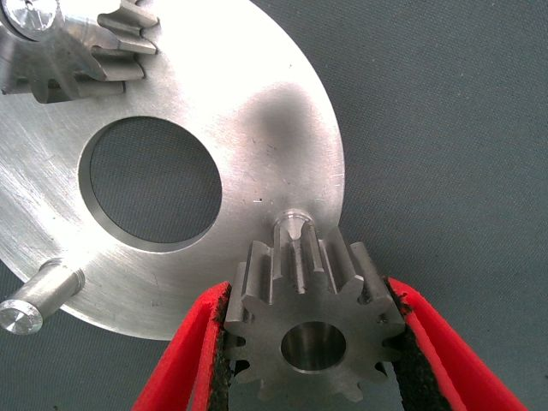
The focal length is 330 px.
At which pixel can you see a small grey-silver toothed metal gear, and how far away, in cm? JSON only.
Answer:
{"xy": [312, 330], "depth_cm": 8.3}

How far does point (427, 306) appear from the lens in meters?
0.075

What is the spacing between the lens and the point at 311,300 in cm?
7.3

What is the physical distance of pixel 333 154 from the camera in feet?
0.355

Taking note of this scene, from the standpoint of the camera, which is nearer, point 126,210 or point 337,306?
point 337,306

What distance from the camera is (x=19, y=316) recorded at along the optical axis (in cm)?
10.2

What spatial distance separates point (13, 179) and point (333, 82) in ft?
0.368

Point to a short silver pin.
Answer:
(293,227)

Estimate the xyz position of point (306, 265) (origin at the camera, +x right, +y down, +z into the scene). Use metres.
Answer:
(0.007, 0.012, 0.077)

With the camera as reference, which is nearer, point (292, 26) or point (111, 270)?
point (292, 26)

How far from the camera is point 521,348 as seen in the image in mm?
150

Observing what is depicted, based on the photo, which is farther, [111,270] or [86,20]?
[111,270]

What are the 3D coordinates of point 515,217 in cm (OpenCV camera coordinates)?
(9.1, 0.2, 12.5)

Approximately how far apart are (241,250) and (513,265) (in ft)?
0.362

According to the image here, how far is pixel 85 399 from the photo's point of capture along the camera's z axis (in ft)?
0.527

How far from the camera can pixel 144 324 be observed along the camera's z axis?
135 millimetres

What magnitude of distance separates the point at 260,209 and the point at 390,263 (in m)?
0.058

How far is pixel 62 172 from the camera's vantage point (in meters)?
0.110

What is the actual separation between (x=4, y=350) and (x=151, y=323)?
0.075 metres
